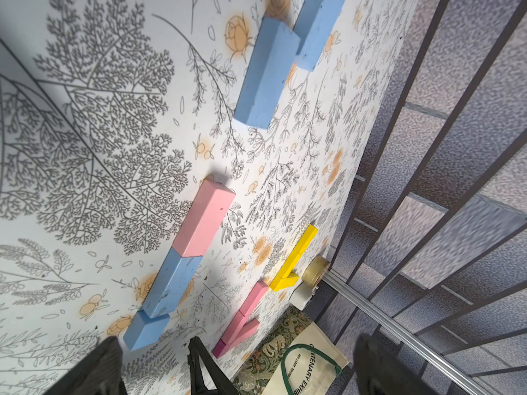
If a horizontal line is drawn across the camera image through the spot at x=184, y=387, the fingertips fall above it.
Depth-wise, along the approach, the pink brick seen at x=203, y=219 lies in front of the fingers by 10.0 cm.
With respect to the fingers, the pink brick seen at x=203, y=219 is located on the left.
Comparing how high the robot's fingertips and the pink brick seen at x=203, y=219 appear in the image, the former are lower.
